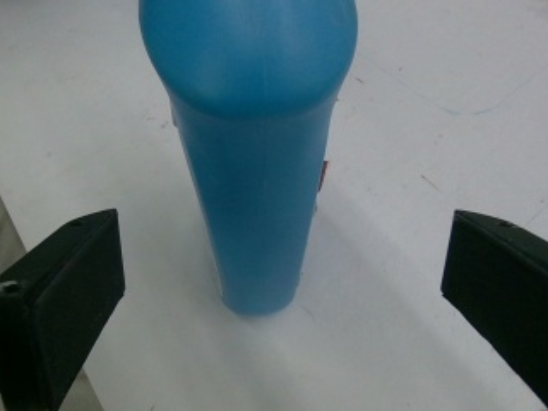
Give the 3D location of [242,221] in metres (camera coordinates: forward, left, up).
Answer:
(0.117, 0.010, -0.005)

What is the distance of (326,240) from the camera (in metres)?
0.23

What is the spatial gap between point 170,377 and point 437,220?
0.19m

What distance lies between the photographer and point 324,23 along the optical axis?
7.8 cm

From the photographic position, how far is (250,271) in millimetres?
148

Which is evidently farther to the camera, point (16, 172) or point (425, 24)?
point (425, 24)

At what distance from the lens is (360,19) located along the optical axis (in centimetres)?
35.8

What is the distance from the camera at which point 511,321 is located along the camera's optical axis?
0.08 m

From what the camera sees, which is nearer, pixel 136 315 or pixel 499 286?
pixel 499 286

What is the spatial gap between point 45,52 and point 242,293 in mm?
303

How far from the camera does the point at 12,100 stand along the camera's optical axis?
0.951ft

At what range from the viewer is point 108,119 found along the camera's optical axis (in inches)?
11.08

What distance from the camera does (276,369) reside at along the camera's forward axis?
0.19 m

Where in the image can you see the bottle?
[257,154]

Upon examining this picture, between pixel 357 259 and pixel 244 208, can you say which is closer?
pixel 244 208

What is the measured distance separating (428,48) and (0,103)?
366mm

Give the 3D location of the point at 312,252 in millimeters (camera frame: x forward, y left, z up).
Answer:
(230, -23, -29)

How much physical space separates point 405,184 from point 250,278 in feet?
0.49
